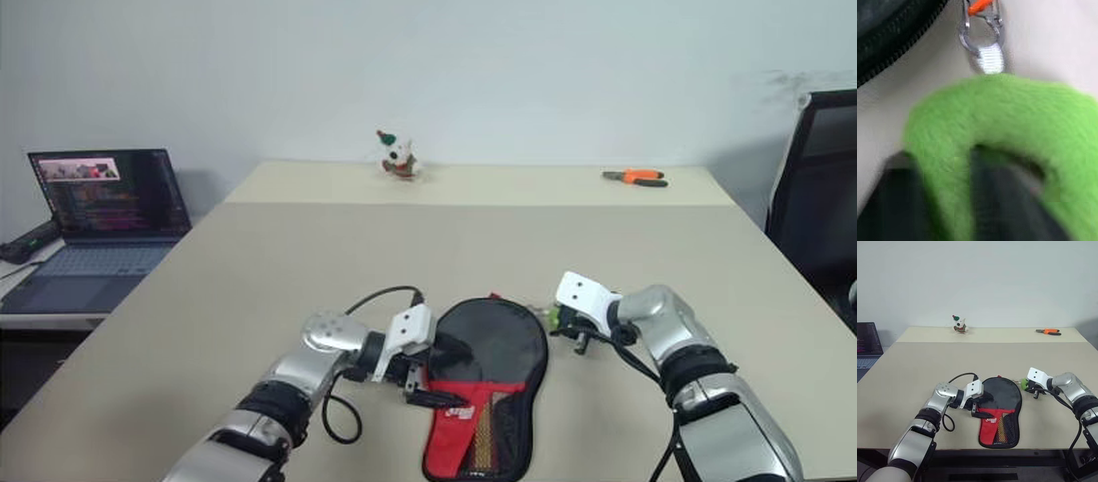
The spot at pixel x=1059, y=66 and the metal clip at x=981, y=18 are 3 centimetres apart.
The distance from the camera to the spot at pixel x=1045, y=148 is 10 centimetres.
The segment joining the spot at pixel x=960, y=45 and the spot at pixel x=1071, y=61 has a length of 4 centimetres.
In this image, the depth of the spot at pixel x=1071, y=61 is roughly 13 centimetres.
The spot at pixel x=903, y=163 and the spot at pixel x=1056, y=183 sit about 4 centimetres from each other.
Between the metal clip at x=981, y=18 and the spot at pixel x=903, y=163, the object deeper in the scene is the metal clip at x=981, y=18.
The distance from the camera to the spot at pixel x=960, y=45 is 12 centimetres.
